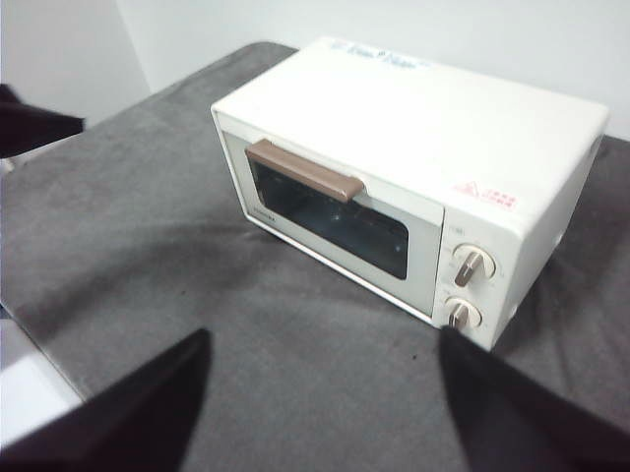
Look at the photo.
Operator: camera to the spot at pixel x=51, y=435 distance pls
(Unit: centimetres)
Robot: ~7.3 cm
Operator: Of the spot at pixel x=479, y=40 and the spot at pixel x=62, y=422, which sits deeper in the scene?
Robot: the spot at pixel x=479, y=40
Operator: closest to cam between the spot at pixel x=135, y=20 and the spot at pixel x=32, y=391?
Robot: the spot at pixel x=32, y=391
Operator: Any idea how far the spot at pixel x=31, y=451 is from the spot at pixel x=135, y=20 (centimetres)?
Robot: ~158.4 cm
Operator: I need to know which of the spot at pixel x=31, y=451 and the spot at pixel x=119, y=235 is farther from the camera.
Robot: the spot at pixel x=119, y=235
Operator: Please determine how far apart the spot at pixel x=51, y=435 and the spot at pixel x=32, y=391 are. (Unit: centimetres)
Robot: ~53.0 cm
